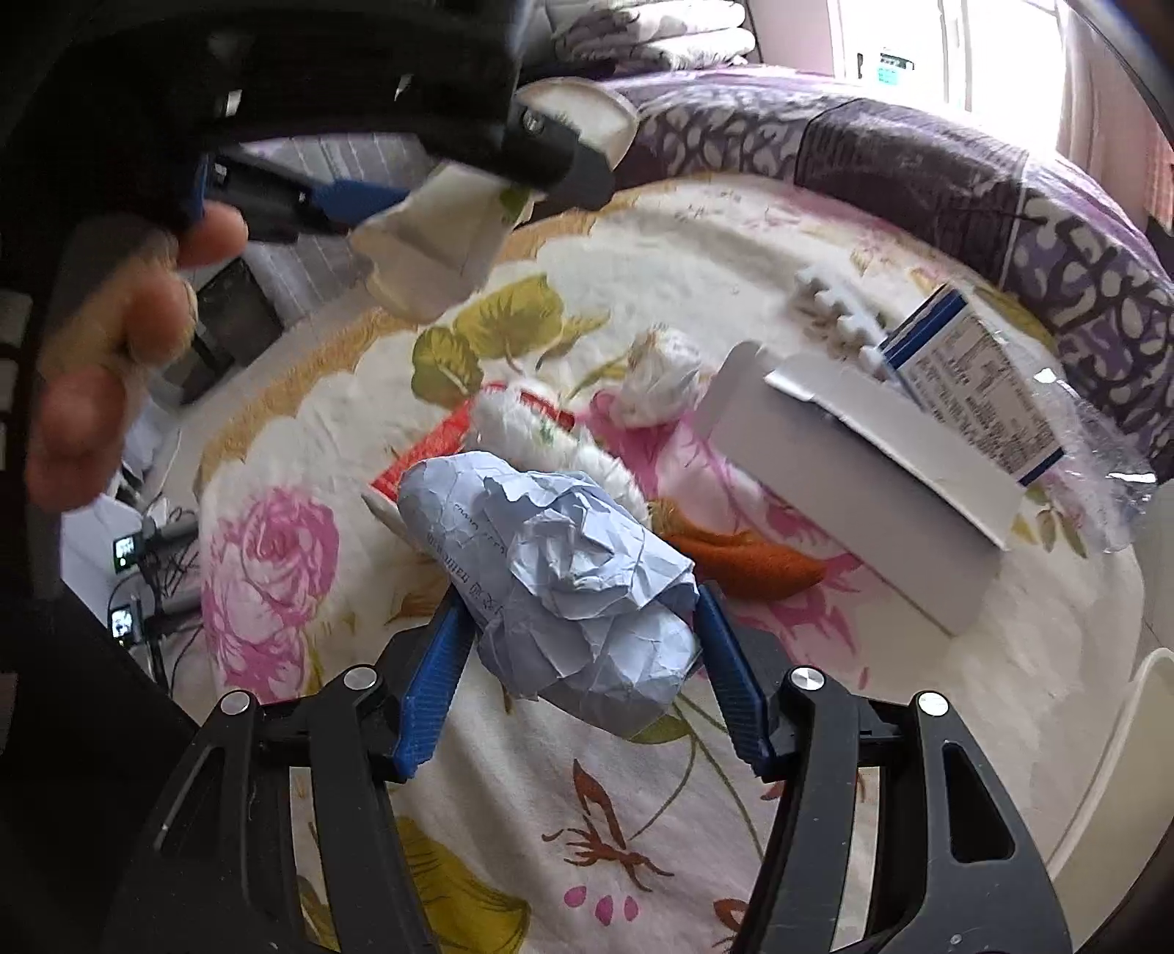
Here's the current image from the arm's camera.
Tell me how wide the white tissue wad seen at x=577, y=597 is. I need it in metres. About 0.048 m.
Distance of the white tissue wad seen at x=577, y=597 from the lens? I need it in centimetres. The depth is 9.0 cm.
